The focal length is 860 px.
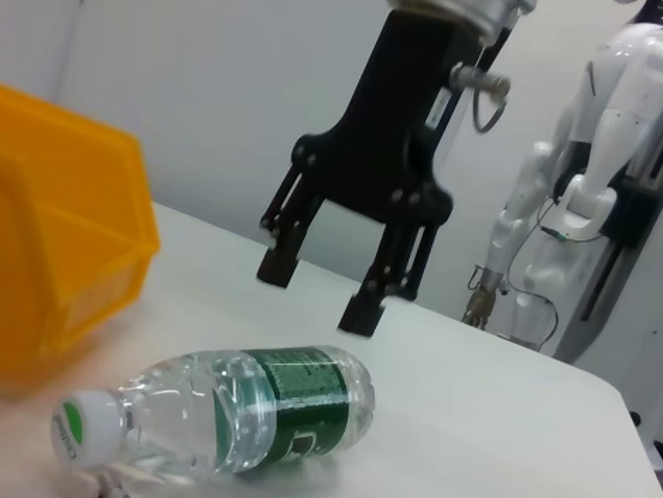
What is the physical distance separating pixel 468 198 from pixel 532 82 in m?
0.405

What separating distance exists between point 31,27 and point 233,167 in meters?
0.240

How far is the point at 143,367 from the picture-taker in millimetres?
512

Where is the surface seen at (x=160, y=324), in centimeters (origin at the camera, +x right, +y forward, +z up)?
(-11.6, 58.0, -5.2)

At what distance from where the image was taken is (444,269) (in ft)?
9.498

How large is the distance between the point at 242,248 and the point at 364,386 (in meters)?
0.369

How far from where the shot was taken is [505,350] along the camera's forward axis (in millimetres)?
808

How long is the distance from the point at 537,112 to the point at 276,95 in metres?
2.022

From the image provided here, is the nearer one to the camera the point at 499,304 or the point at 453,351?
the point at 453,351

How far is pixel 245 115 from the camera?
0.892 metres

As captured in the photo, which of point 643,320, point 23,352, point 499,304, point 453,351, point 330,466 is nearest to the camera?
point 23,352

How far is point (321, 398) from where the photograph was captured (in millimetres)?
442

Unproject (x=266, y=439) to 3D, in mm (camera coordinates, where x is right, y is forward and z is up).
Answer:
(-31, 413, -92)

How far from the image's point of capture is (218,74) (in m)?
0.886

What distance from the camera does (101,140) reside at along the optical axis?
0.524 m

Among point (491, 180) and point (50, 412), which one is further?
point (491, 180)

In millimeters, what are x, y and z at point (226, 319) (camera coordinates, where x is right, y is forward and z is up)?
(-78, 635, -52)

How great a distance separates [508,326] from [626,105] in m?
0.550

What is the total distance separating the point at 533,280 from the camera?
1959mm

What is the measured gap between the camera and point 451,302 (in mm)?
2906

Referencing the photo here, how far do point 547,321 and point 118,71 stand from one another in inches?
51.73

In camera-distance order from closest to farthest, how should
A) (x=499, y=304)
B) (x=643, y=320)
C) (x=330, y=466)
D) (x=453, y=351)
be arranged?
(x=330, y=466), (x=453, y=351), (x=643, y=320), (x=499, y=304)

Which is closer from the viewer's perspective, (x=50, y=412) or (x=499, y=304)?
(x=50, y=412)
